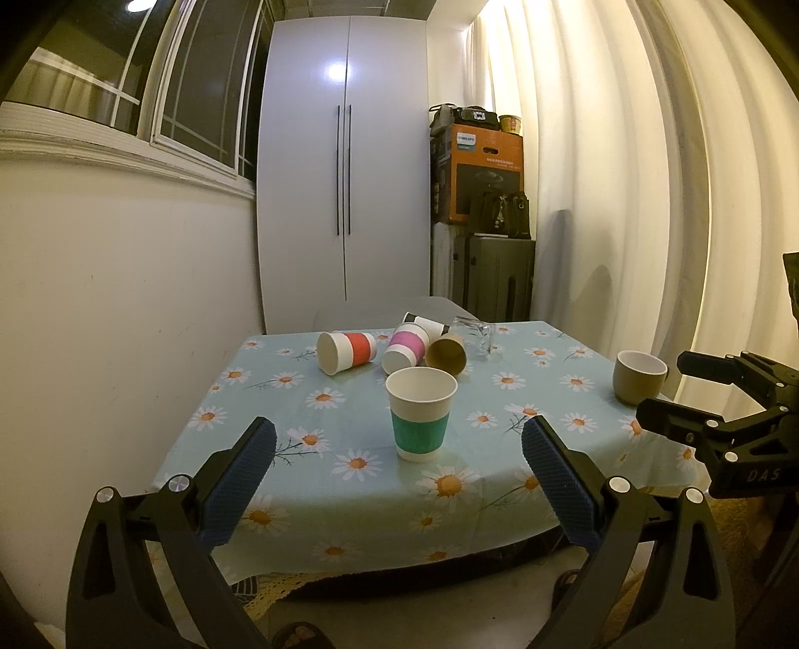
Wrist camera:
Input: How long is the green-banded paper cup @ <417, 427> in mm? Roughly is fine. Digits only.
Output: 107
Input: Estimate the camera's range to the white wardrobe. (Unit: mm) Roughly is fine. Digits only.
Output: 1558
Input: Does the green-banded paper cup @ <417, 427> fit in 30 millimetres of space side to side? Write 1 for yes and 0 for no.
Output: 0
